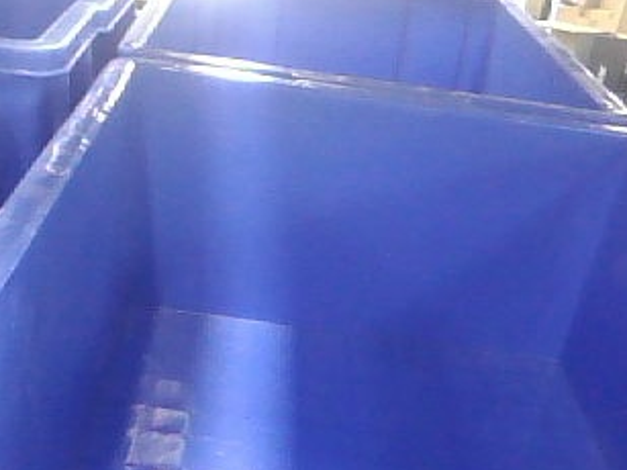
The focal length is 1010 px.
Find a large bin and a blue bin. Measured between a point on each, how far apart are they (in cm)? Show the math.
Large bin: at (303, 301), depth ≈ 69.2 cm
Blue bin: at (303, 21), depth ≈ 104.0 cm
Difference across the image ≈ 30.2 cm
Depth difference = 104.0 − 69.2 = 34.8 cm
Distance = √(difference across the image² + depth difference²) = √(30.2² + 34.8²) = 46.1 cm
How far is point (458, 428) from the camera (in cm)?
61.7
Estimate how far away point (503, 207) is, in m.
0.666
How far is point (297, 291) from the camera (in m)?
0.688
